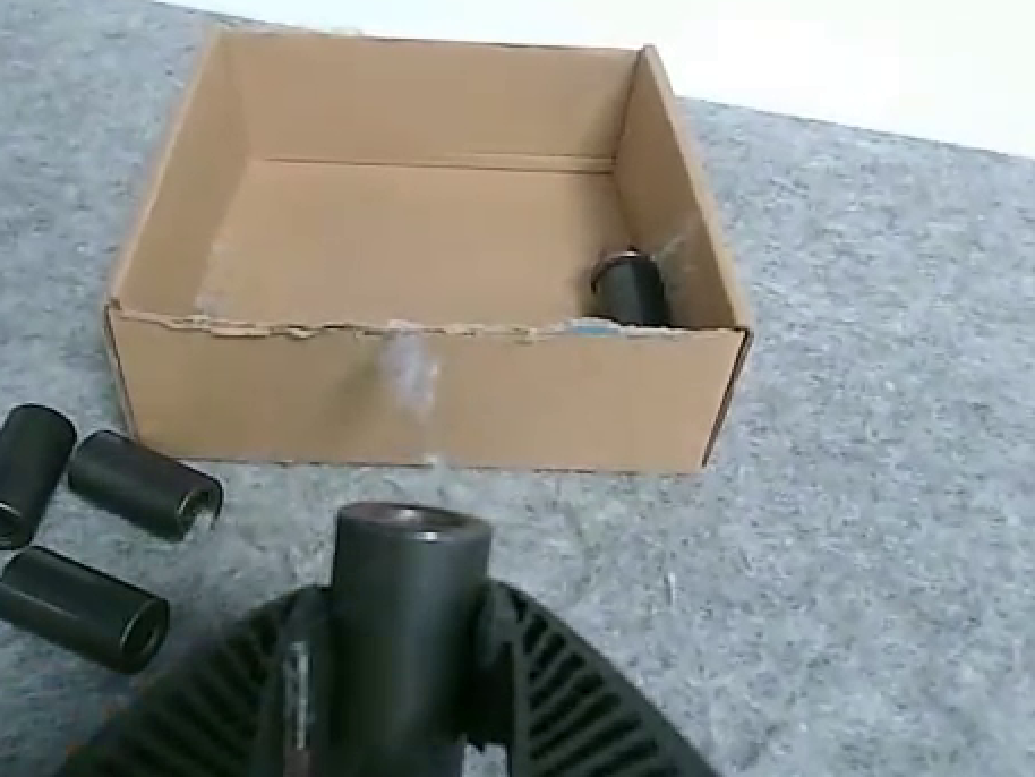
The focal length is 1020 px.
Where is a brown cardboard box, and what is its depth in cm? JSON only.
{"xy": [374, 225], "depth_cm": 35.0}
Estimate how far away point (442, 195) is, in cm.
36.5
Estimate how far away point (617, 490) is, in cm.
26.9
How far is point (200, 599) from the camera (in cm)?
23.8
